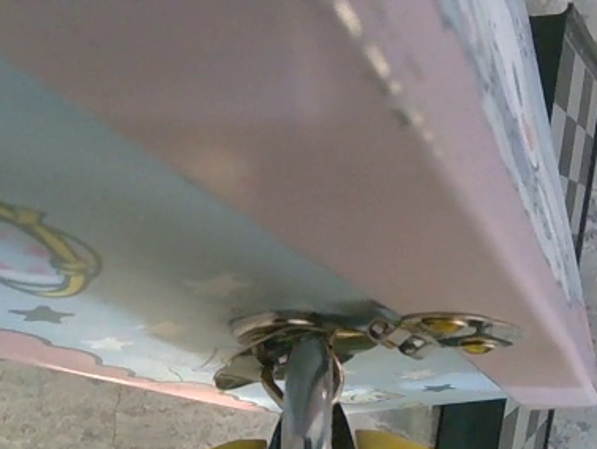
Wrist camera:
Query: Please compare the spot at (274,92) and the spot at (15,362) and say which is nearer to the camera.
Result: the spot at (274,92)
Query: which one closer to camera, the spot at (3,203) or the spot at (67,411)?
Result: the spot at (3,203)
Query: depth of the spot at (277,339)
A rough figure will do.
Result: about 9 cm
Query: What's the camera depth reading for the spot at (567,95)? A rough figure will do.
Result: about 40 cm
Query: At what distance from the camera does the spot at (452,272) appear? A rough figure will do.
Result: about 7 cm
